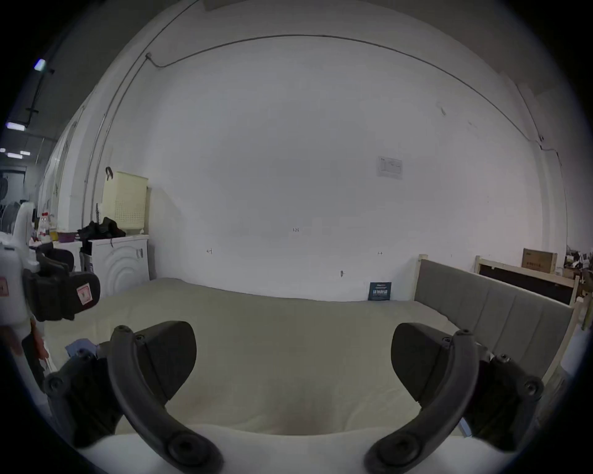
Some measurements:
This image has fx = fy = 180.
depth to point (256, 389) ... 15 inches.
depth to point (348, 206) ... 46 inches.
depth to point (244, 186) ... 47 inches.
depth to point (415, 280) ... 43 inches.
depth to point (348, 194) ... 46 inches.
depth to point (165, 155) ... 48 inches.
